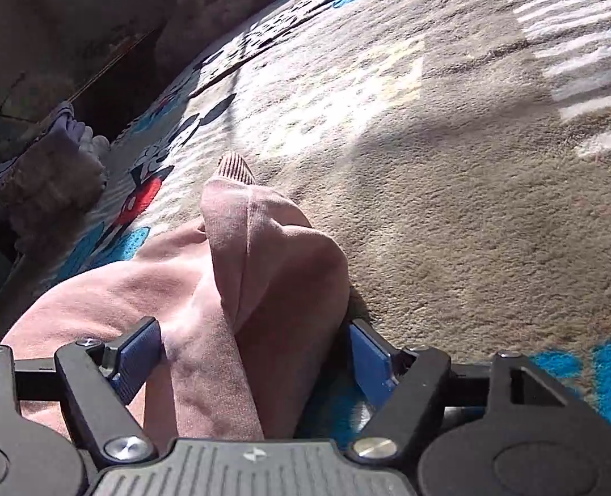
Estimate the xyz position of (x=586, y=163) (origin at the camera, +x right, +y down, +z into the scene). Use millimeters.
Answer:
(113, -31, 139)

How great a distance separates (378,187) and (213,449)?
0.583 feet

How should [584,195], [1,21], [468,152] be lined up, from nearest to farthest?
[584,195], [468,152], [1,21]

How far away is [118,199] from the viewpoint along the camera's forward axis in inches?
21.21

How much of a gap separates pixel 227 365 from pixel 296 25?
0.66 meters

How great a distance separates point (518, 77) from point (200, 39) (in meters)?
1.39

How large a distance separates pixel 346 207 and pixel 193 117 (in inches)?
18.33

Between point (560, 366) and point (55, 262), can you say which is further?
point (55, 262)

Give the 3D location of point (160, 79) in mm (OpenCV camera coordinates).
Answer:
(-569, -675, 1524)

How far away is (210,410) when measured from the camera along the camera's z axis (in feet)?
0.37

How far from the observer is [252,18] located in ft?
3.71

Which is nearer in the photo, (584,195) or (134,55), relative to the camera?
(584,195)

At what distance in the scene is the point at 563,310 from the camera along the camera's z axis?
0.11 meters

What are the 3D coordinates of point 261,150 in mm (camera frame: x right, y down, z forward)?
(-35, -80, 339)

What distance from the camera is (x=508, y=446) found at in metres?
0.06

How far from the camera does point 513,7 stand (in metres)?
0.26

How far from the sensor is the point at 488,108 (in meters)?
0.20

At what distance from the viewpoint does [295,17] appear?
70.6 centimetres

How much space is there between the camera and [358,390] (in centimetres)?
13.2

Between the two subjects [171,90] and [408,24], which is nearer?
[408,24]

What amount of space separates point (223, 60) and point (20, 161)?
506mm

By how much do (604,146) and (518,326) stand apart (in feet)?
0.28

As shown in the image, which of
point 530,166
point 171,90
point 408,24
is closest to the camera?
point 530,166
